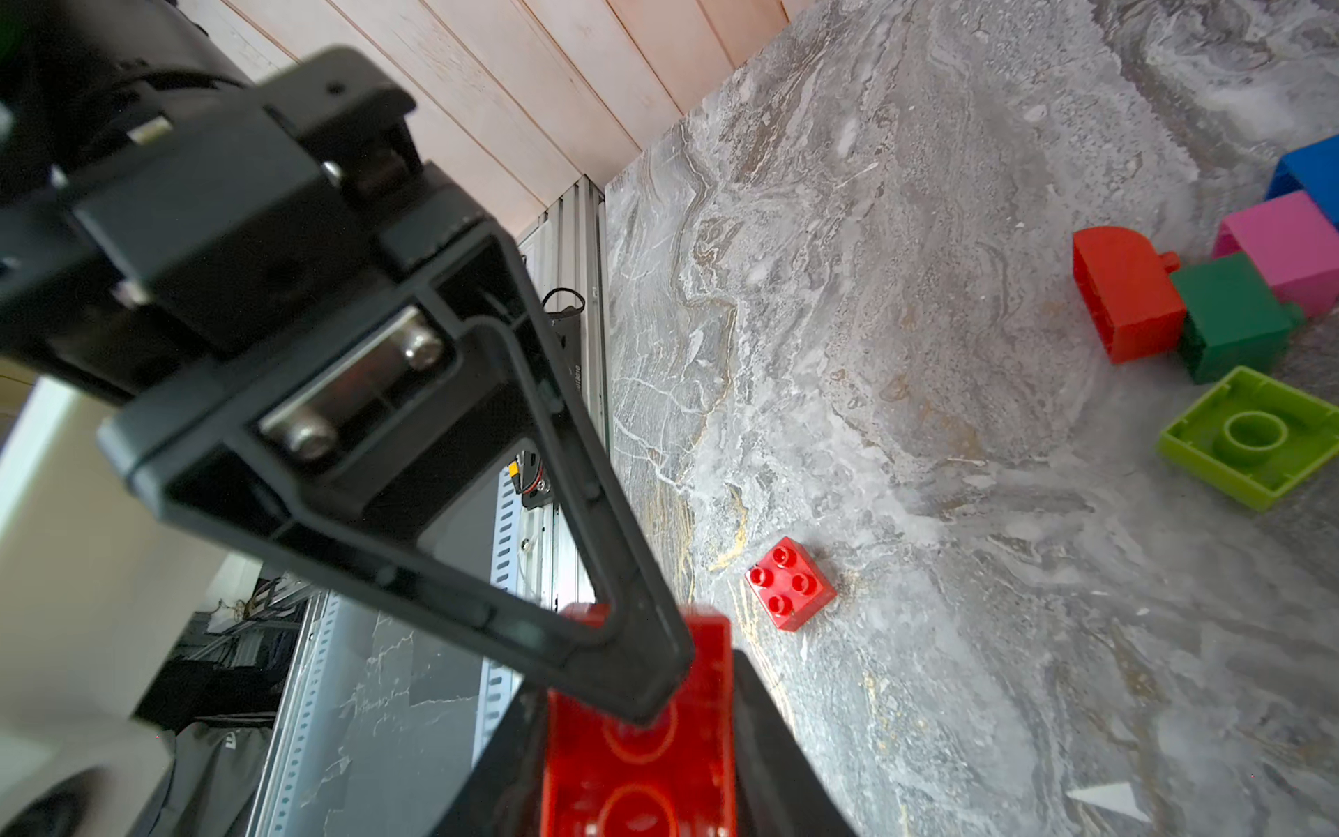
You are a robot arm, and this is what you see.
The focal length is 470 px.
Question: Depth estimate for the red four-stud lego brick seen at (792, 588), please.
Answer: 233 millimeters

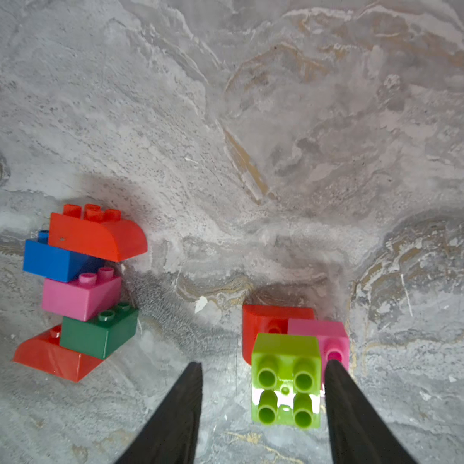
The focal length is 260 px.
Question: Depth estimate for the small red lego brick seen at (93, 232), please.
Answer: 156 millimeters

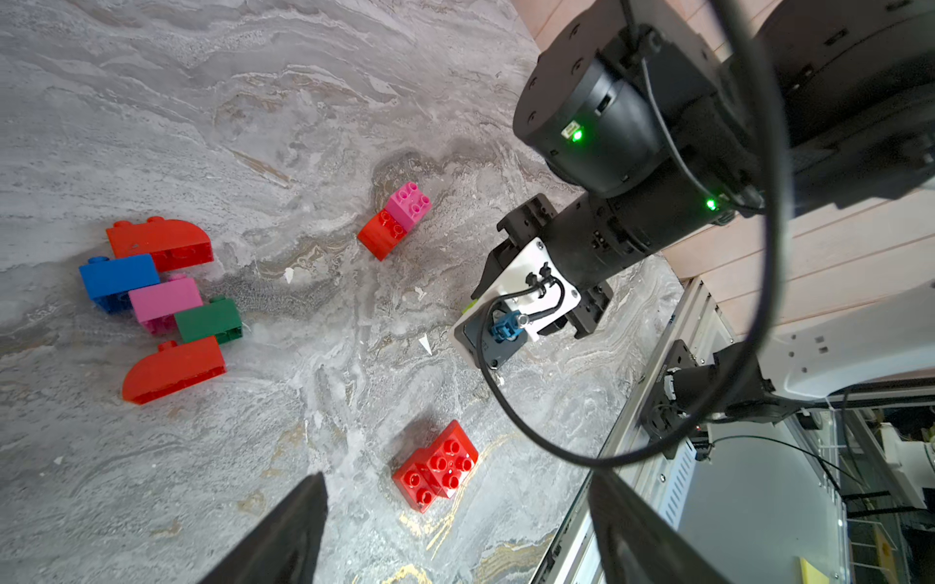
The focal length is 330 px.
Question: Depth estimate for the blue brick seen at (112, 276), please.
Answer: 189 millimeters

